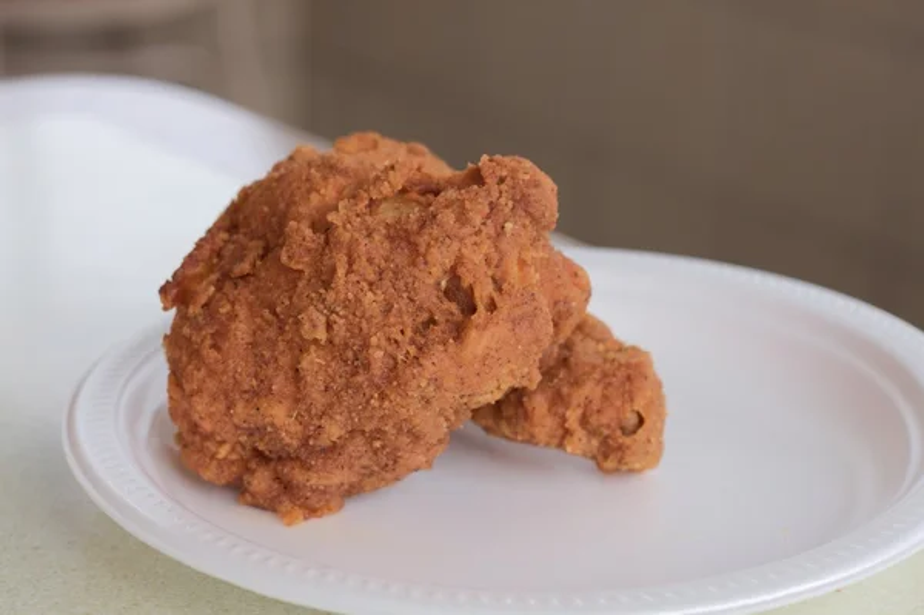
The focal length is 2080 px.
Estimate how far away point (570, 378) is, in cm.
53.9
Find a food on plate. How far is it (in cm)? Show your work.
Pixel: (358, 319)
Opposite edges: (179, 443), (552, 184)
Span in the image = √((552 - 179)² + (443 - 184)²) = 454 px
Actual span ≈ 11.0 cm
Depth = focal length × actual span / span in the image = 2080 × 11.0 / 454 = 50.4 cm
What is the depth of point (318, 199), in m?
0.514
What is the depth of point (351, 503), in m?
0.520
